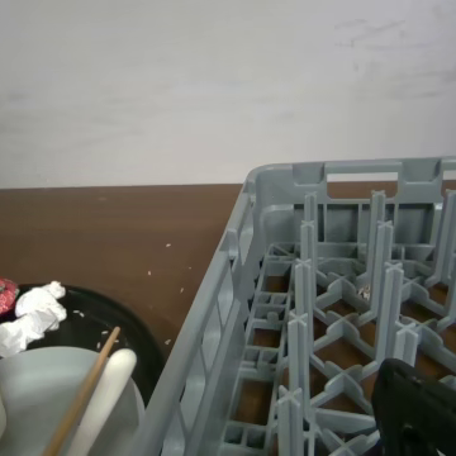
Which side of the photo, bottom or top, should a crop start from so that the white tissue seen at (41, 314) disappears before the chopstick seen at (86, 390)?
Answer: top
Trimming one side off the image so that the chopstick seen at (86, 390) is cut out, which side goes, the left or right?
Answer: left
From the camera's view, which way, left or right, would the gripper need to slide to meet the white tissue seen at (41, 314)?
Answer: left
